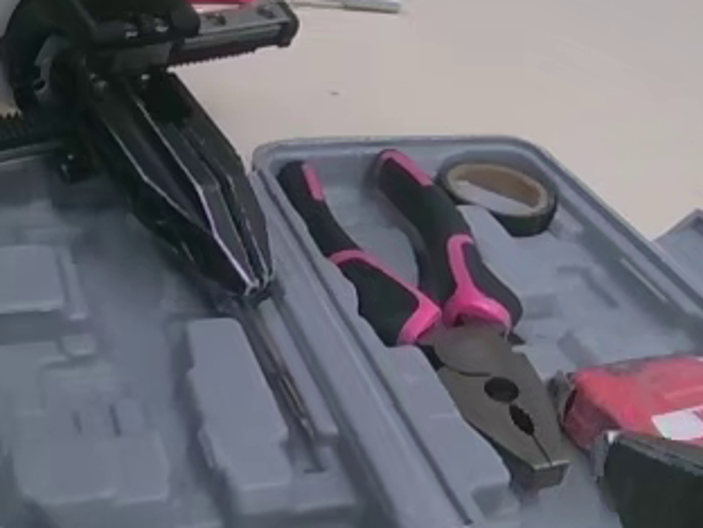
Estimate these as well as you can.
1. Determine the additional camera distance of point (x=14, y=161) over point (x=638, y=423). In cm, please. Answer in JSON.
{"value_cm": 4.8}
2. Which is farther out, point (x=257, y=156) or point (x=458, y=382)? Answer in JSON.
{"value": "point (x=257, y=156)"}
3. What's nearer the camera in this picture, point (x=16, y=384) or point (x=476, y=373)? Answer in JSON.
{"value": "point (x=16, y=384)"}
4. What distance separates point (x=149, y=409) from the camera? In cm, please. Answer in JSON.
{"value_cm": 20.9}
5. Distance from point (x=638, y=423) to point (x=14, y=161)? In cm, please. Answer in JSON.
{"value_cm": 19.9}
6. Could you work out the distance between point (x=257, y=156) and point (x=16, y=384)? In cm, please. Answer in JSON.
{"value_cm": 13.5}
